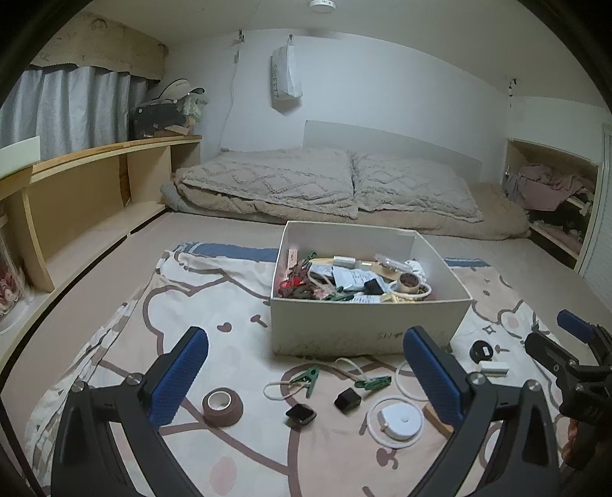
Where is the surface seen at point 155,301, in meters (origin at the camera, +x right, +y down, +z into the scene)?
(-0.268, 0.071, 0.359)

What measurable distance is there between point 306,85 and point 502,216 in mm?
1243

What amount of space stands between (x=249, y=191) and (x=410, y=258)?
1.986 ft

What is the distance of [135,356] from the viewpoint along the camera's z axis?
0.258 metres

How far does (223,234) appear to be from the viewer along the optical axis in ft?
2.332

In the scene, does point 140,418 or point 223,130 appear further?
point 223,130

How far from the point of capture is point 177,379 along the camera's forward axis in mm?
74

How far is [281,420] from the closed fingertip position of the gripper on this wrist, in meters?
0.186

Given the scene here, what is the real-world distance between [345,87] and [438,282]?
1079 mm

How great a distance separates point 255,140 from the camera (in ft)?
3.550

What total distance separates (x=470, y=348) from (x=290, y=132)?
1.163 metres

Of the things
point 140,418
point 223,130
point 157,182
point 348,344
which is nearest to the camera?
point 140,418

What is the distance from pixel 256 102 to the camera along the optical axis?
982 millimetres

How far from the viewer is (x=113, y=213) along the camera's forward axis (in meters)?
0.750

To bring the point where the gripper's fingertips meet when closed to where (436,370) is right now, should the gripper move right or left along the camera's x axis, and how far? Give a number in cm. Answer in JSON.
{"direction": "right", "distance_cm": 5.0}

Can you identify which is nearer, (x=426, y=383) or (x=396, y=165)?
(x=426, y=383)

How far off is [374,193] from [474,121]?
994 mm

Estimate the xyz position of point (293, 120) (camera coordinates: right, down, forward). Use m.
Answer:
(-0.049, -0.718, 1.036)

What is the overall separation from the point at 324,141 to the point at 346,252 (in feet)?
2.666

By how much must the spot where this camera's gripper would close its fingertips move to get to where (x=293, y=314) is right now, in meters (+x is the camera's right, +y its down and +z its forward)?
(-0.012, 0.032, 0.162)

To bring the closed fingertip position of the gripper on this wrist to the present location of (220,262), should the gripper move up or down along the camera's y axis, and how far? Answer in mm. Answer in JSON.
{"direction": "up", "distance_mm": 34}

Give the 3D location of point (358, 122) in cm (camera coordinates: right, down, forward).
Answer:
(28.2, -72.3, 103.7)

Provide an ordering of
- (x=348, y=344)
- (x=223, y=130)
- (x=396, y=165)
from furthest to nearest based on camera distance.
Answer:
(x=223, y=130) > (x=396, y=165) > (x=348, y=344)

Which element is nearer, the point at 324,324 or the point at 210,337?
the point at 324,324

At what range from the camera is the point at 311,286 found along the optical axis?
0.356 m

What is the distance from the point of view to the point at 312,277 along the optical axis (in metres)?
0.414

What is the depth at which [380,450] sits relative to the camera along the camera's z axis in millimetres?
194
